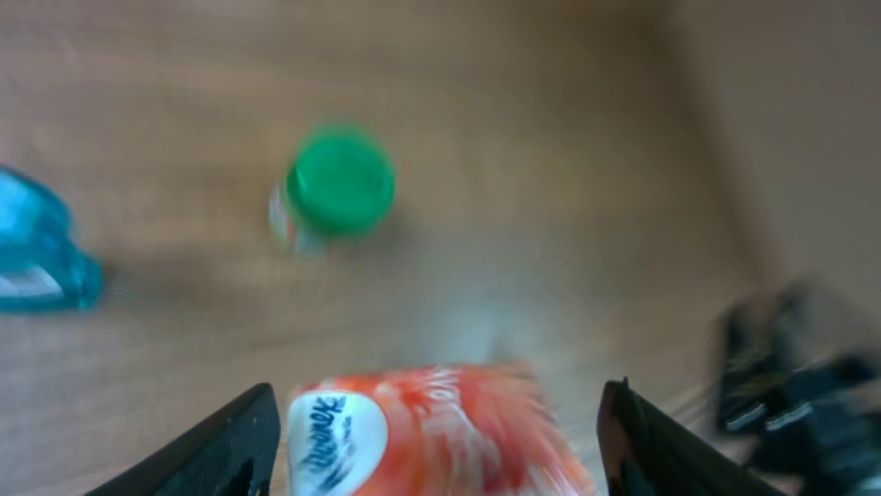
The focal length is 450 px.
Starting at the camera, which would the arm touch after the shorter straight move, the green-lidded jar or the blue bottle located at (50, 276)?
the blue bottle
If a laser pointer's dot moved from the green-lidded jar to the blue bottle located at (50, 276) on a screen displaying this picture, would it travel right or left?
left
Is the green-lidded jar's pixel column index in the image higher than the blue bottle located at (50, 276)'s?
yes
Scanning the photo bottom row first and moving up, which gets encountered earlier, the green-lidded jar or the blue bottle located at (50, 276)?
the blue bottle
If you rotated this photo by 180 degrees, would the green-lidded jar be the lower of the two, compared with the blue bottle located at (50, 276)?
yes
